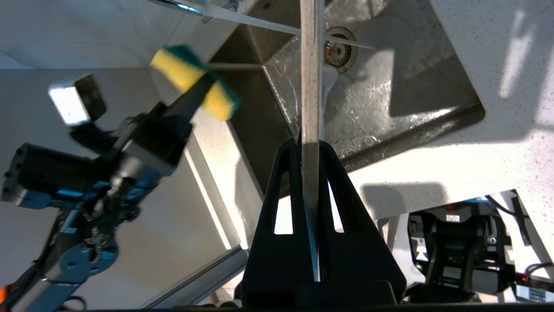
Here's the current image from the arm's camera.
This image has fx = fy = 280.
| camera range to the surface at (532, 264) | 0.852 meters. |
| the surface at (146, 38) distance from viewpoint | 0.763 meters. |
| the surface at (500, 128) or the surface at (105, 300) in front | The surface at (500, 128). |
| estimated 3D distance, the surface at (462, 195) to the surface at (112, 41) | 0.851 meters. |
